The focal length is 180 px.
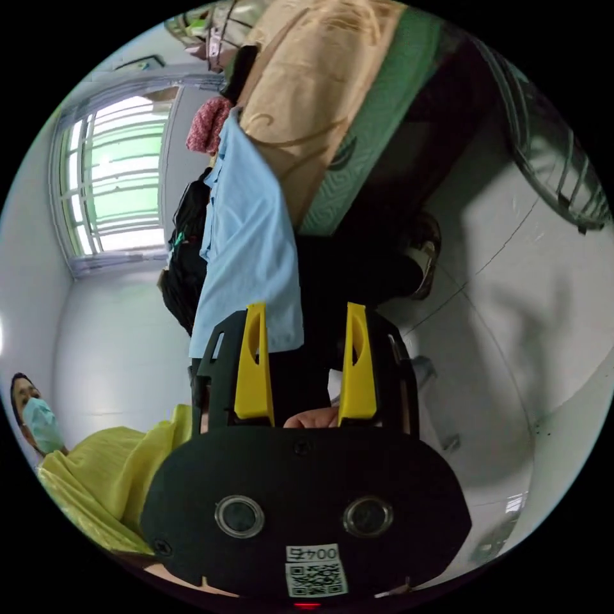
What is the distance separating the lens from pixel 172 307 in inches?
38.66

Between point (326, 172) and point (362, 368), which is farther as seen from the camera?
point (326, 172)

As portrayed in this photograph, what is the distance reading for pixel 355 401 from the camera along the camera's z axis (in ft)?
0.205

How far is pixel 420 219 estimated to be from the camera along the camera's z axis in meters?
0.505

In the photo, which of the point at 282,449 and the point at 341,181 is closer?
the point at 282,449

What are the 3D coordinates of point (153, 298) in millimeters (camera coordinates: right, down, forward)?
(-2300, -182, 2050)

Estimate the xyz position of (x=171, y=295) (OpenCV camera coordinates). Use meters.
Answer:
(-0.863, -0.094, 0.928)

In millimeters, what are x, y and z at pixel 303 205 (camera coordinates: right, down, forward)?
(-8, -184, 280)

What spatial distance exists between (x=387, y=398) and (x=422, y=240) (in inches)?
24.13

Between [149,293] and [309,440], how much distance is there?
3204 millimetres

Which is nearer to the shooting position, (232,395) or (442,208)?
(232,395)

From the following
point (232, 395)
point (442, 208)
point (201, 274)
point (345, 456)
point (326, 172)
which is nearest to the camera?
point (345, 456)

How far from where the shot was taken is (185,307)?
94.7cm

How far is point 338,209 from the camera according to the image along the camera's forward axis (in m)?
0.301

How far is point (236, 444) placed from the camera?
0.143ft

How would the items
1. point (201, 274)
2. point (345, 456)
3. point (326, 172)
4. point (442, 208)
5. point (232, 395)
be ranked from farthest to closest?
1. point (201, 274)
2. point (442, 208)
3. point (326, 172)
4. point (232, 395)
5. point (345, 456)

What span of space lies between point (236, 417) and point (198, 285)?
3.469 feet

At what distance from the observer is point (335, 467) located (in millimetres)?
39

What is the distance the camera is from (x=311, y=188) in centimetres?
25.6

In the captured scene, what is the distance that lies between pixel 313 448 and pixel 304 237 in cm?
34.0

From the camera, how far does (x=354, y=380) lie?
0.229ft

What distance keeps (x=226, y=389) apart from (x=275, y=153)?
30.2cm

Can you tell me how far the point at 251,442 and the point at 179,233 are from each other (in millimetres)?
1422
